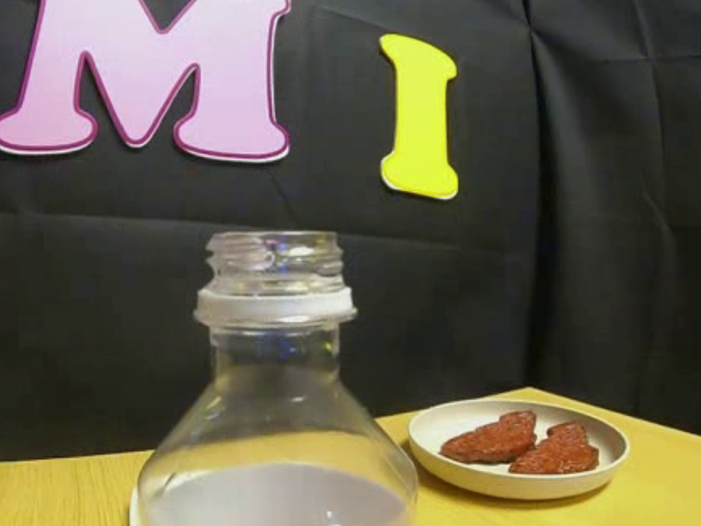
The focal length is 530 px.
### Could you estimate how far point 666,505 is from the camera, in cm?
About 31.6 cm

### Please report the distance between the lens and point 501,44. (Unit: cm)
About 97.2 cm

### Tell me if point 484,486 is beyond 59 cm from the camera.
No

### Any idea how far point 685,245 is from the white plate @ 522,471, in cm?
About 75.1 cm

### Estimate depth: the white plate @ 522,471. (Unit: cm)
About 36.5 cm

### Which one is more distant from the lens: point 172,211 or point 607,462?
Point 172,211

